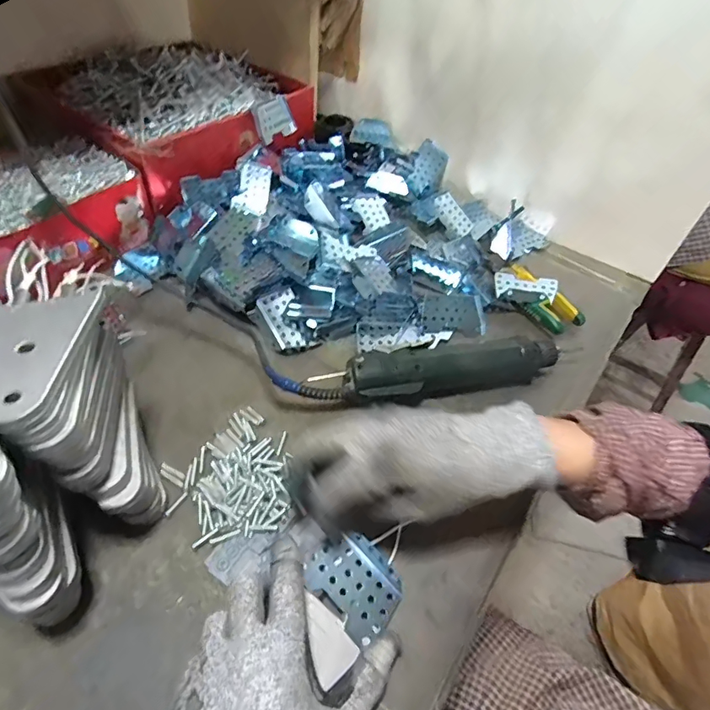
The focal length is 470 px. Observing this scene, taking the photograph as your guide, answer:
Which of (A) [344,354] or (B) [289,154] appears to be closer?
(A) [344,354]

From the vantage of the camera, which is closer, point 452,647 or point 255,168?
point 452,647

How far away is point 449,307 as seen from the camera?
0.507 metres

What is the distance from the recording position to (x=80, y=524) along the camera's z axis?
34.1cm

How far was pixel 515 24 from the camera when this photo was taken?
21.54 inches

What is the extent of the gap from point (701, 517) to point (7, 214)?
2.104ft

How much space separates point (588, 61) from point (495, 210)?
0.655 feet

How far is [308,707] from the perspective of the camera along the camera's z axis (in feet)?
0.801

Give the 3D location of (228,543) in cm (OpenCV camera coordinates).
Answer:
(-9.2, 13.7, 34.0)

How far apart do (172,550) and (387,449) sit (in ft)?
0.585

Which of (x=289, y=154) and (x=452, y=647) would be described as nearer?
(x=452, y=647)

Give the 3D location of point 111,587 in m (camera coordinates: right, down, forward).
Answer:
(-0.165, 0.157, 0.317)

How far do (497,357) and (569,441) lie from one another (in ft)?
0.497

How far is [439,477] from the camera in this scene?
11.32 inches

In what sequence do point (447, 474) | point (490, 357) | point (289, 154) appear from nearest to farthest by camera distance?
point (447, 474) < point (490, 357) < point (289, 154)

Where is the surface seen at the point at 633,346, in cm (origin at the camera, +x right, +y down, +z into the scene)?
(93.3, -3.0, 156.9)

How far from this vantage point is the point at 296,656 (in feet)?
0.831

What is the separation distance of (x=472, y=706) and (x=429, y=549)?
23.2 centimetres

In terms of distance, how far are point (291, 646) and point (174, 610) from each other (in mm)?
101

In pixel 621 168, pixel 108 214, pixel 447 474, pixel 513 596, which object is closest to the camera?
pixel 447 474

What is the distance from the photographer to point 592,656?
101.5 centimetres

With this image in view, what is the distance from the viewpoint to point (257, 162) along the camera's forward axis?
23.35 inches

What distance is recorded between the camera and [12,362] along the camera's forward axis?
0.253m
